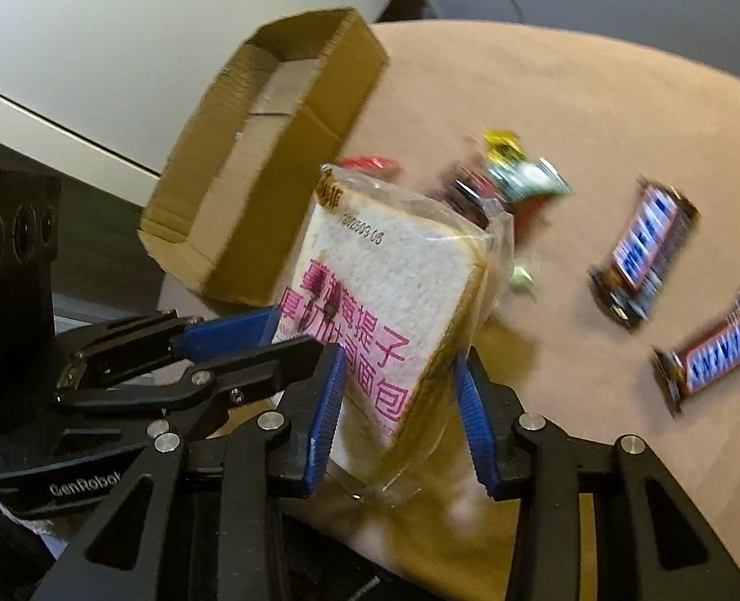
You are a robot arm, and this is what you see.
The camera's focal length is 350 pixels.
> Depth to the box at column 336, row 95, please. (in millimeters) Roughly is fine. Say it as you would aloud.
Two hundred thirteen millimetres
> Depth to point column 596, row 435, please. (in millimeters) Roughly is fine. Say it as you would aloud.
One hundred thirty-seven millimetres
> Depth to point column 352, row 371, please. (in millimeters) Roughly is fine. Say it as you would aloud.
One hundred seventeen millimetres
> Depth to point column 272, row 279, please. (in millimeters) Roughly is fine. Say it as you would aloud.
Two hundred forty-four millimetres
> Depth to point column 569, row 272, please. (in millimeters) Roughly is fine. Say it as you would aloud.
One hundred fifty-seven millimetres
